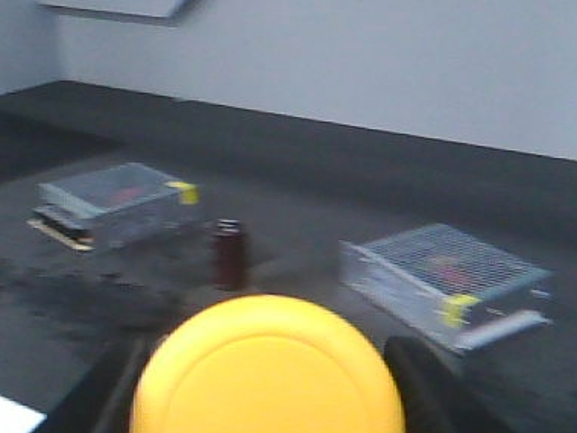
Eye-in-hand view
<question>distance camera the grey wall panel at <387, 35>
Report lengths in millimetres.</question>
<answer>1017 mm</answer>
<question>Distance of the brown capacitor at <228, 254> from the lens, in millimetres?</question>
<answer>596 mm</answer>
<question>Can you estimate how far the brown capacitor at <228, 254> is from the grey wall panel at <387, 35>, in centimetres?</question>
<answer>53.4 cm</answer>
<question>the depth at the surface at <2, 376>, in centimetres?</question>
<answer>48.8 cm</answer>
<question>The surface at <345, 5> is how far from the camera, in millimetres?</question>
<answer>1027 mm</answer>
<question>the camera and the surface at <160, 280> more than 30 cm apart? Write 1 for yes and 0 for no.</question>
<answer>1</answer>
